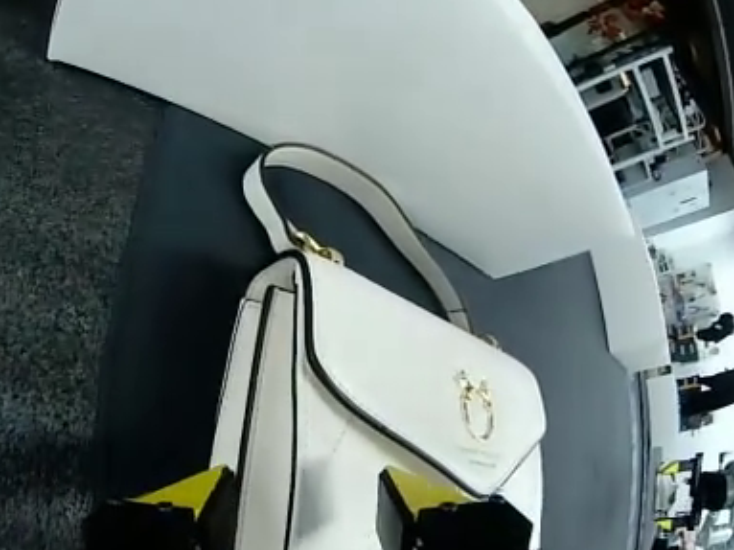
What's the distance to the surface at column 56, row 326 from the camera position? ~4.6 inches
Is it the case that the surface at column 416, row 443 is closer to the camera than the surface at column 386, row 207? Yes
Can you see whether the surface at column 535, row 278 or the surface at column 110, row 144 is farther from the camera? The surface at column 535, row 278
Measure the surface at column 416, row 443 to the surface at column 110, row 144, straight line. ~7.3 inches
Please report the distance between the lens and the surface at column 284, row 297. ~5.5 inches
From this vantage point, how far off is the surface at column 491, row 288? ~14.8 inches
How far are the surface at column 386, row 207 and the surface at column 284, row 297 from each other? ~5.3 inches
